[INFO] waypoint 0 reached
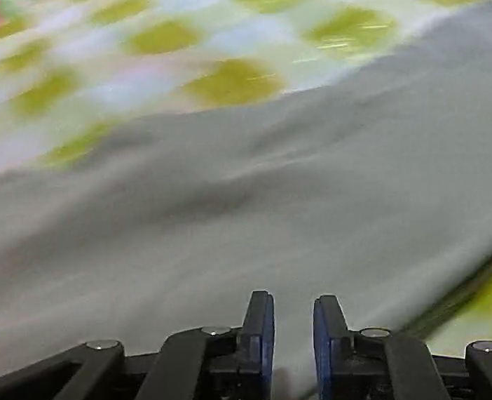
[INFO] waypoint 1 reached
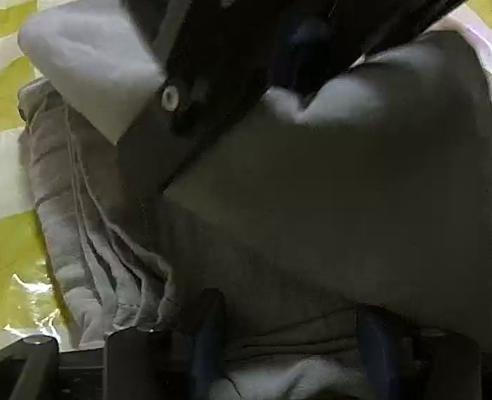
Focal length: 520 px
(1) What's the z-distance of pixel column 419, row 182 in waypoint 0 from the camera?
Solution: 25.4 centimetres or so.
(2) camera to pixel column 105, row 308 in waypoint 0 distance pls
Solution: About 22.3 centimetres.
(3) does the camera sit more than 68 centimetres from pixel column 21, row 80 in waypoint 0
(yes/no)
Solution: No.
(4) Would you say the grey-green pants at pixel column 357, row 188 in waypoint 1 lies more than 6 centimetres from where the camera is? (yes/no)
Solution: Yes.
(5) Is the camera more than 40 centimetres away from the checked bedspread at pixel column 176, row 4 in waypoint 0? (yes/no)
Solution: Yes.
